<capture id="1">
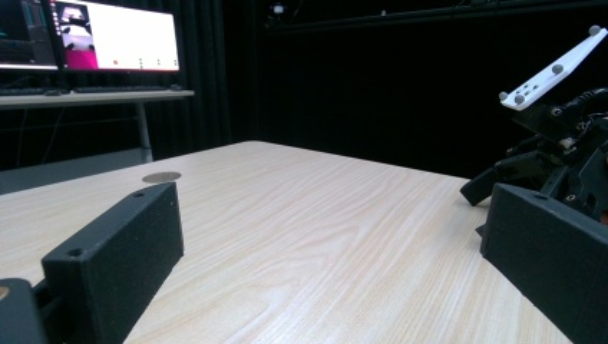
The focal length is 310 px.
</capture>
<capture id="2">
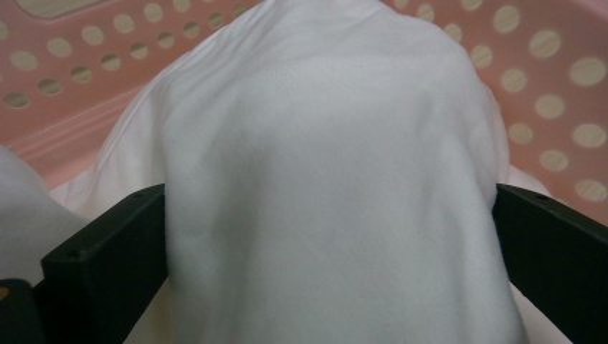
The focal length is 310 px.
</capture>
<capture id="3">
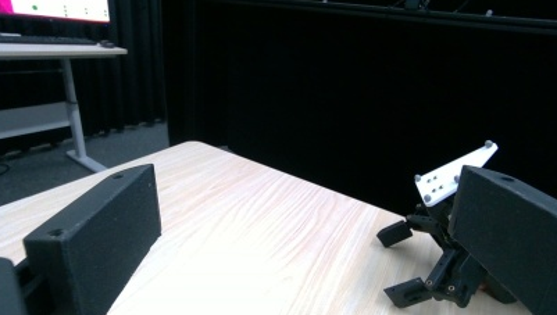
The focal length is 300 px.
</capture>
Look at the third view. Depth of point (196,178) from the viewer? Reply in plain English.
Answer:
20.2 inches.
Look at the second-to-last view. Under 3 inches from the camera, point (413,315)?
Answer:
Yes
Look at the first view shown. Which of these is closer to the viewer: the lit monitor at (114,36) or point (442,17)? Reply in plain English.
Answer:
point (442,17)
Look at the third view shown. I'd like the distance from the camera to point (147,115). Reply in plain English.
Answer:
Depth: 103.9 inches.
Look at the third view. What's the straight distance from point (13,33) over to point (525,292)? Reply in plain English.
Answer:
Best guess: 81.4 inches.
